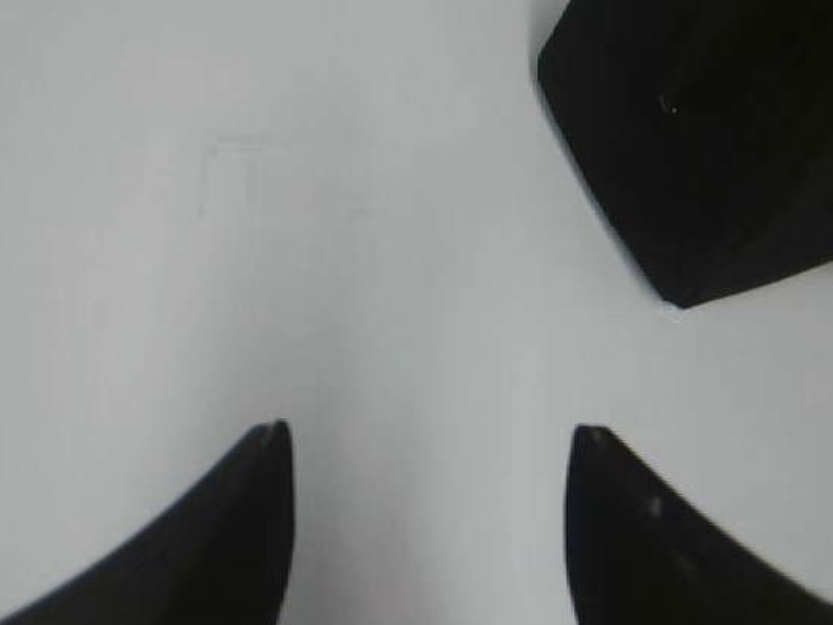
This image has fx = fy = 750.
Aligning with the bag @ column 720, row 101. Lateral correction? Vertical correction? -> 3.9 in to the right; 1.5 in up
how far is the bag @ column 720, row 101 in front of gripper along the direction its pointing -> Approximately 6.3 in
